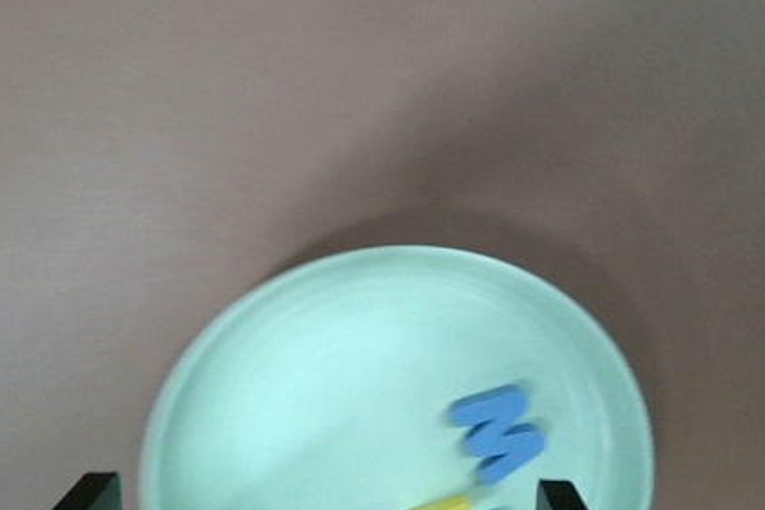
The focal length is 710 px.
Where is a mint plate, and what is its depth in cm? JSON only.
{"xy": [223, 407], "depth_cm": 27.9}
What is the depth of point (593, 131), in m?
0.272
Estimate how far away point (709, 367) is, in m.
0.294
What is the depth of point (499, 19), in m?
0.261
